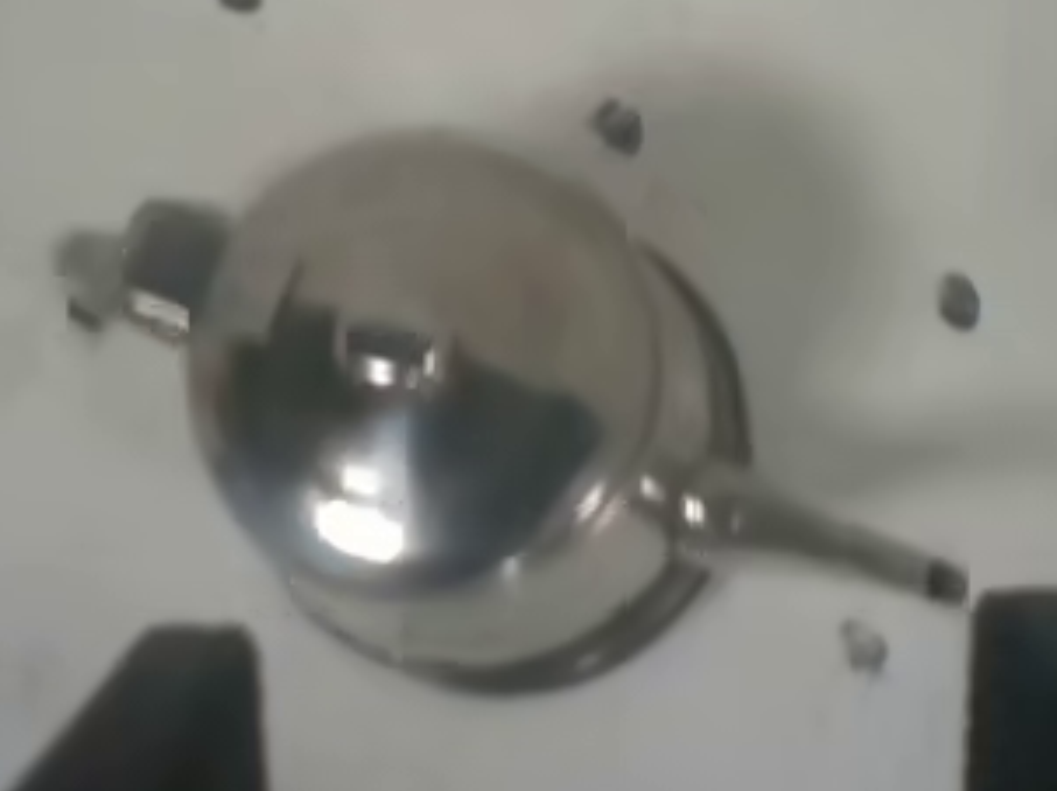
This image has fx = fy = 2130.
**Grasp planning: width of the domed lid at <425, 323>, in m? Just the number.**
0.070

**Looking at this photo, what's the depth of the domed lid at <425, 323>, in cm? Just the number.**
31.2

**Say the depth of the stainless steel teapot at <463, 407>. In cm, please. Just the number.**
30.9

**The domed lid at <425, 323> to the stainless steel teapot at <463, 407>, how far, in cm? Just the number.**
1.4

